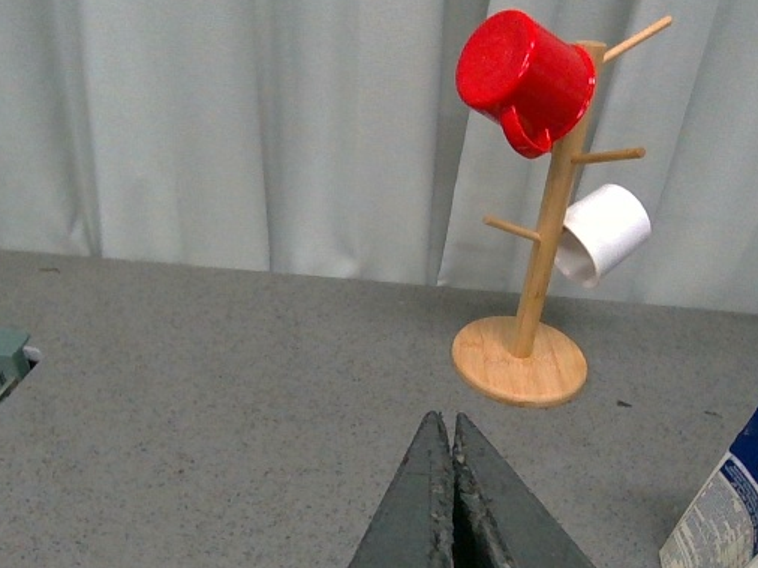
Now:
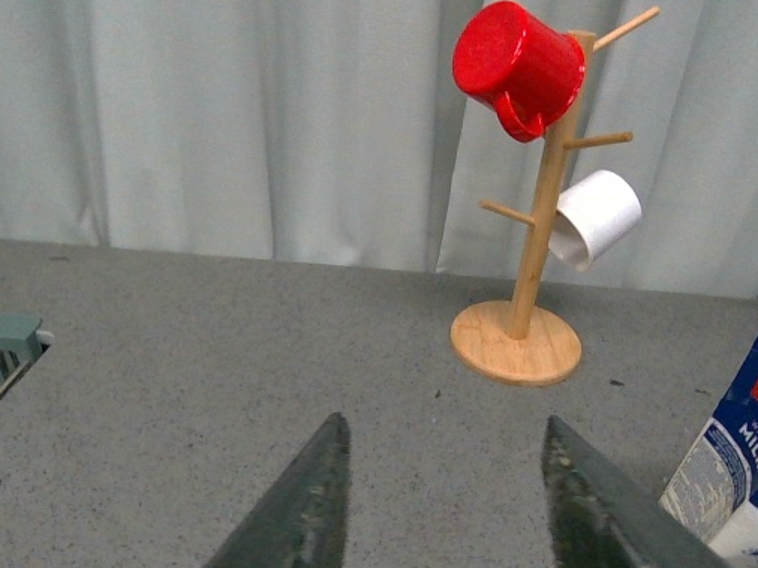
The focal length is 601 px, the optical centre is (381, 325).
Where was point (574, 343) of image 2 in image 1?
[579, 362]
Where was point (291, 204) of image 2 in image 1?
[288, 215]
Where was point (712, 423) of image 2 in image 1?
[729, 458]
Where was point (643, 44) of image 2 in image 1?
[653, 53]
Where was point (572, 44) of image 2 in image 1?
[582, 55]
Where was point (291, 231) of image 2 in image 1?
[288, 242]
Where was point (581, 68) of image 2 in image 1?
[591, 80]
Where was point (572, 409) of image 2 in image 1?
[578, 433]
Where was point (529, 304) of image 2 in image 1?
[534, 322]
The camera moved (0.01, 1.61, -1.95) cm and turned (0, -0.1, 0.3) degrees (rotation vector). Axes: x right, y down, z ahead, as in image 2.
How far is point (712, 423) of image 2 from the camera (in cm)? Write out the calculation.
In image 1: (729, 458)
Lens distortion: small
With the camera's turn undone = (729, 458) rotated by (0, 0.1, -0.3) degrees = (731, 456)
Parallax in y = 456 − 423 = 33 px
Pixels from centre = 456 − 325 = 131 px
Depth = (focal length × move down − pixels from centre × move ahead) ÷ parallax = (601 × 1.61 − 131 × (-1.95)) ÷ 33 = (967.61 − (-255.45)) ÷ 33 = 1223.06 ÷ 33 = 37.1 cm
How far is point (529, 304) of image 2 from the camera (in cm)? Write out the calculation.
In image 1: (534, 322)
Lens distortion: small
With the camera's turn undone = (534, 322) rotated by (0, 0.1, -0.3) degrees = (535, 321)
Parallax in y = 321 − 304 = 17 px
Pixels from centre = 321 − 325 = -4 px
Depth = (focal length × move down − pixels from centre × move ahead) ÷ parallax = (601 × 1.61 − (-4) × (-1.95)) ÷ 17 = (967.61 − 7.8) ÷ 17 = 959.81 ÷ 17 = 56.5 cm
